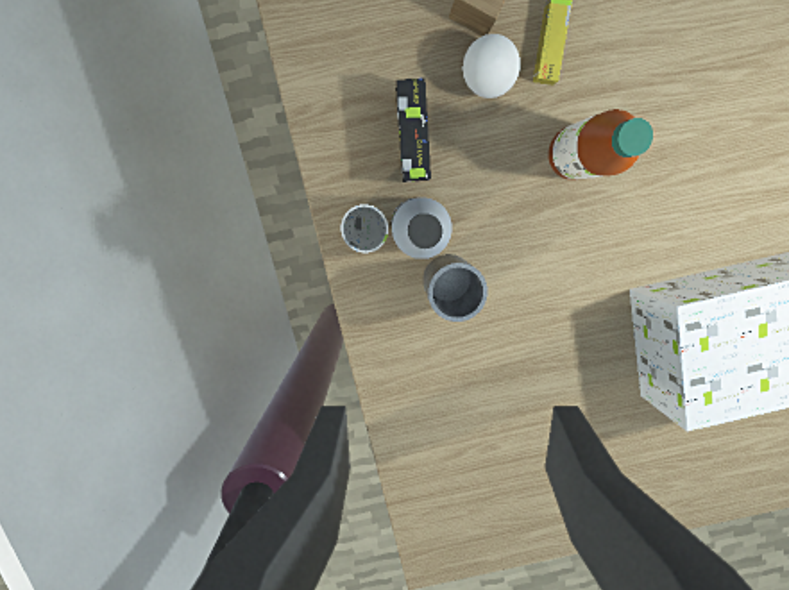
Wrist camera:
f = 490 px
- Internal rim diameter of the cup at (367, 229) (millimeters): 42
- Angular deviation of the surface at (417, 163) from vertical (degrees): 90
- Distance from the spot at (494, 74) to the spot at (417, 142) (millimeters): 96
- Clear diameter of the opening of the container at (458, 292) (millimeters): 51
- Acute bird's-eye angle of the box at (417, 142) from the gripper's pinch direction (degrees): 86
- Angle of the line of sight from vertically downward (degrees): 11
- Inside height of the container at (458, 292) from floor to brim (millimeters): 82
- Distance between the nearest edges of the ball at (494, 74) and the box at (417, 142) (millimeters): 41
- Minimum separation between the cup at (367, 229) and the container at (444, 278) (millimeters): 58
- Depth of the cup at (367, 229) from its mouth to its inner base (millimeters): 69
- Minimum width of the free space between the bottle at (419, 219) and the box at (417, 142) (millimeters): 17
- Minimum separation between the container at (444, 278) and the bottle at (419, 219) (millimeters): 16
